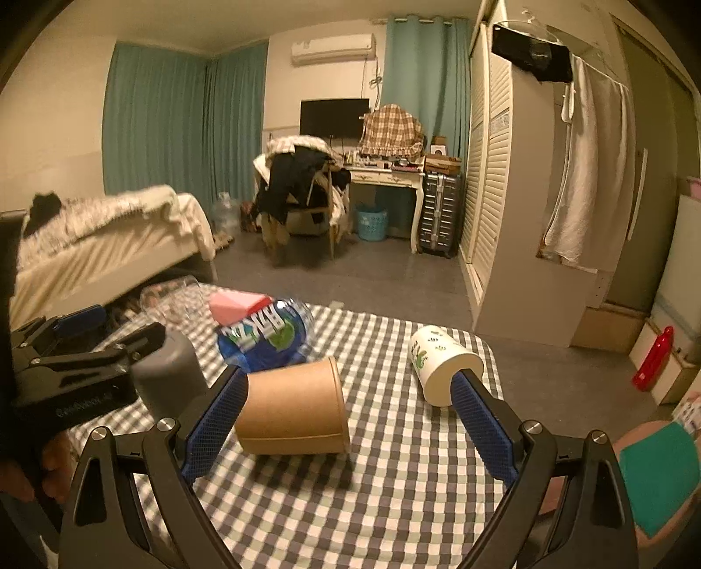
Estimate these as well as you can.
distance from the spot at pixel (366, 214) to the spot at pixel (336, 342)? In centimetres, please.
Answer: roughly 225.4 centimetres
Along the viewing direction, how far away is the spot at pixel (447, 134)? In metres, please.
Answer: roughly 2.106 metres
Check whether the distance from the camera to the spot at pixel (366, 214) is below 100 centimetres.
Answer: no
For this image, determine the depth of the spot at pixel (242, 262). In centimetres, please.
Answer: roughly 196.9 centimetres
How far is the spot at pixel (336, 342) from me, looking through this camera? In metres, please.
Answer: roughly 0.364 metres
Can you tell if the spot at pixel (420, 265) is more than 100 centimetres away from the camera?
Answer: yes
